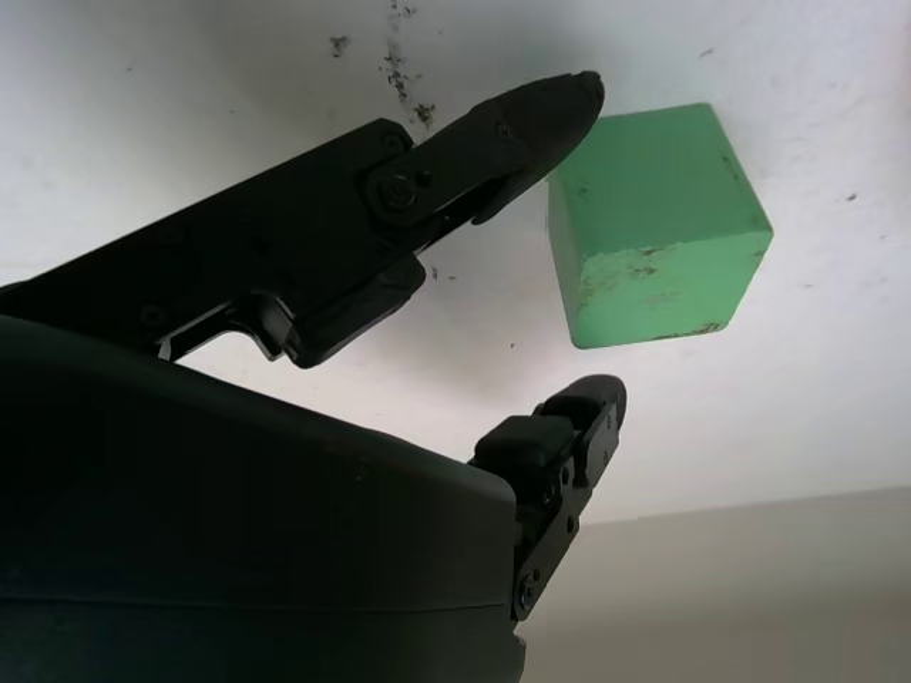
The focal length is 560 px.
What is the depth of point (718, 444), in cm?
44.8
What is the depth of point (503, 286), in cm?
23.1
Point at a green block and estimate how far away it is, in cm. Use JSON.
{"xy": [655, 219], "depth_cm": 14.1}
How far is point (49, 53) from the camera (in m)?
0.132
